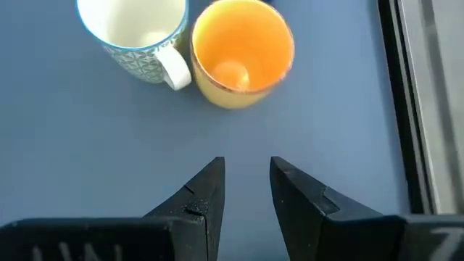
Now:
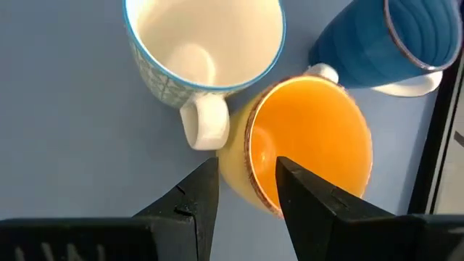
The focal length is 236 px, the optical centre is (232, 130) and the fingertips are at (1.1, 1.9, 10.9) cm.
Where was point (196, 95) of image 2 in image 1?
[155, 54]
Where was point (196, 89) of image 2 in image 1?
[151, 49]
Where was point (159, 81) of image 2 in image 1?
[131, 59]
